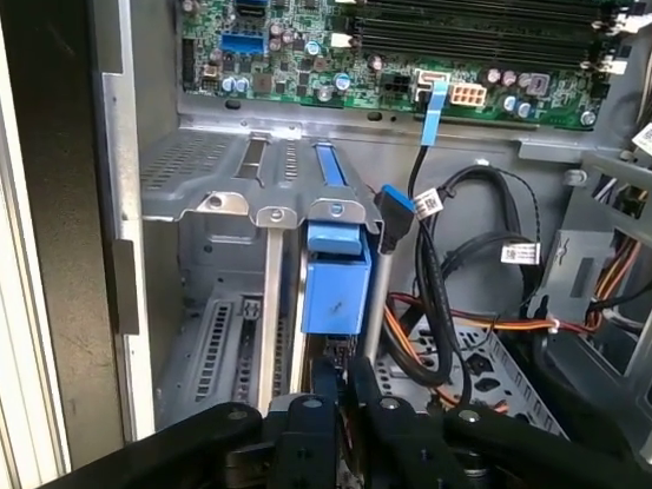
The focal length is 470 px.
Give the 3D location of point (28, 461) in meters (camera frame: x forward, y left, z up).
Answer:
(0.380, 0.251, -0.183)

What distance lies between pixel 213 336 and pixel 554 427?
7.73 inches

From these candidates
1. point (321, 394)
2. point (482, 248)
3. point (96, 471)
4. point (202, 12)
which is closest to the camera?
point (96, 471)

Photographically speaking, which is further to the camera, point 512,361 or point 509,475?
point 512,361

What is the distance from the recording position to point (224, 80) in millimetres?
256

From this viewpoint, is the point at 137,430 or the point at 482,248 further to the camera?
the point at 482,248

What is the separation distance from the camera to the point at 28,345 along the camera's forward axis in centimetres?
33.6

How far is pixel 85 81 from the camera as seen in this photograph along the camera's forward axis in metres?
0.11

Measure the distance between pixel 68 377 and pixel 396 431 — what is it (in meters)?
0.10

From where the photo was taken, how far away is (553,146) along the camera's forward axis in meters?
0.29

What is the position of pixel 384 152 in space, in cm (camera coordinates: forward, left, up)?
(29.7, -3.7, 5.8)

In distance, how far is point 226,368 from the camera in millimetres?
252

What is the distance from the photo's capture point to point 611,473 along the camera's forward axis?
0.09m

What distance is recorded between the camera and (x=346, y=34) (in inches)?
9.48

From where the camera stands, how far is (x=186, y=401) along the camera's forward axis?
22.5 cm

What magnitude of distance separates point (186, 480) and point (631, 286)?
0.32m

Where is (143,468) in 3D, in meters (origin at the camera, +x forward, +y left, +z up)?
(0.088, 0.035, -0.043)

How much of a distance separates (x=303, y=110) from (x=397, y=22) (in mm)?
71

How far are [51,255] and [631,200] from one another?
0.928 feet

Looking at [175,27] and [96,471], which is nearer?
[96,471]

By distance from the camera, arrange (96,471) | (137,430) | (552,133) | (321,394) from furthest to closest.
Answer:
1. (552,133)
2. (137,430)
3. (321,394)
4. (96,471)

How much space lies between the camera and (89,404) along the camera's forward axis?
0.15 meters

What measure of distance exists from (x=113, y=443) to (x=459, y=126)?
0.25 meters
